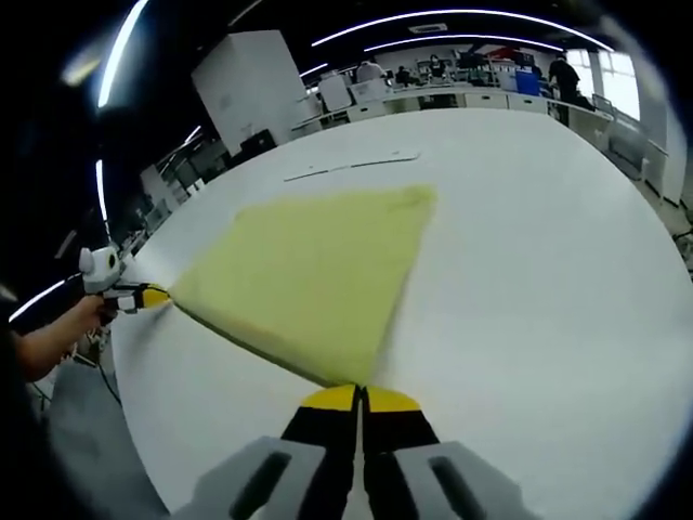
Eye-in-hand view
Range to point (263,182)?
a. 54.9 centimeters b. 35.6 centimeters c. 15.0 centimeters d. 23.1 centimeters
a
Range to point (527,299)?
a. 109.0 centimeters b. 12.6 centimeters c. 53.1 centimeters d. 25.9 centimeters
b
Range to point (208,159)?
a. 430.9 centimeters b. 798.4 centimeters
a
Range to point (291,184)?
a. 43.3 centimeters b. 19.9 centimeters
a
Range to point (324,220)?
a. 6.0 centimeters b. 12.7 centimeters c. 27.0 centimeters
c
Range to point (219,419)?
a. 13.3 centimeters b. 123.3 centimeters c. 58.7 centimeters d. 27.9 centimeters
a
